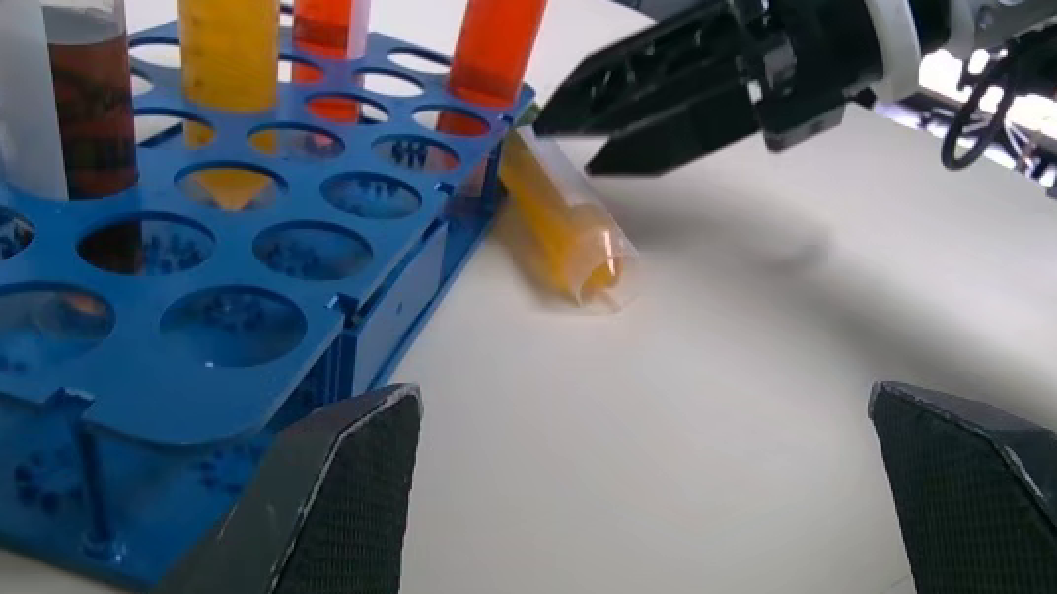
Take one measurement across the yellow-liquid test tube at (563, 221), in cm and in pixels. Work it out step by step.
Actual size ≈ 3.8 cm
Opposite edges: (519, 252), (596, 200)
Apparent size = √((596 - 519)² + (252 - 200)²) = 93 px
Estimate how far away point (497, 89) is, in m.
0.262
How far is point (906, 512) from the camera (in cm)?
9.5
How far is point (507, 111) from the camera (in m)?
0.259
